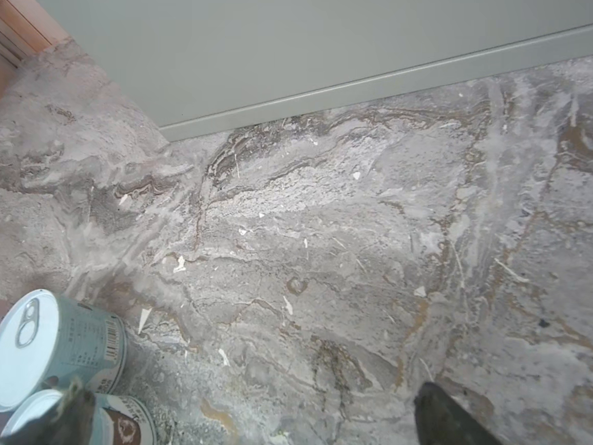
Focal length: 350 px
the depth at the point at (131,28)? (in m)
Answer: 0.232 meters.
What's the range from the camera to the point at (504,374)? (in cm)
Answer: It's about 18.3 centimeters away.
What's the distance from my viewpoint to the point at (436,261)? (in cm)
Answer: 21.4 centimeters or so.
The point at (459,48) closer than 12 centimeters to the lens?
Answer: No.
